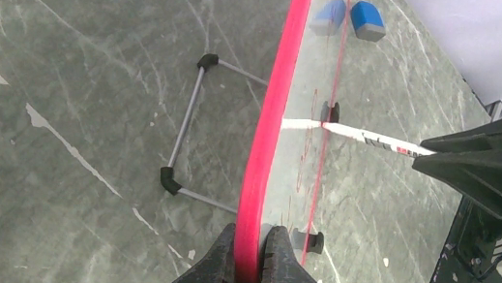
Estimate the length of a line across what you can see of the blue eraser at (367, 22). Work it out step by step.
Physical size ≈ 5.6 cm
Opposite edges: (361, 1), (372, 40)
Apparent size = √((372 - 361)² + (40 - 1)²) = 41 px
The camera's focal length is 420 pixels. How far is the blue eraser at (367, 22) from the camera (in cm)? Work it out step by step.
Depth = focal length × physical size / apparent size = 420 × 5.6 / 41 = 57.4 cm
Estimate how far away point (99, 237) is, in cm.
31.8
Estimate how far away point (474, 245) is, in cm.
58.7
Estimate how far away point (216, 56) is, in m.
0.423
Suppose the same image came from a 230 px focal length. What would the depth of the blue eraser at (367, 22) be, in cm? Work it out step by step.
Depth = focal length × physical size / apparent size = 230 × 5.6 / 41 = 31.4 cm
